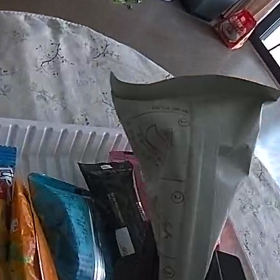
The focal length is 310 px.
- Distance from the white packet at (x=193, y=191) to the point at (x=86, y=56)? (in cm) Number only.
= 36.5
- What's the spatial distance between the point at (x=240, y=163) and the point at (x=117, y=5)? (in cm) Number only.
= 170.7
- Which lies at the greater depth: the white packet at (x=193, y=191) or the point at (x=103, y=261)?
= point at (x=103, y=261)
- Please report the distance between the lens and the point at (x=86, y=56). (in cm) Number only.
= 41.6
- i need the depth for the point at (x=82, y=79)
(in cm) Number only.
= 38.9
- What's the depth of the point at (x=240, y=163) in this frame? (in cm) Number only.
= 9.2
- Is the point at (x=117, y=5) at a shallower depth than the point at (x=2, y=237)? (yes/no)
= no
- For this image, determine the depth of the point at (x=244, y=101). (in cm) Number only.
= 9.5
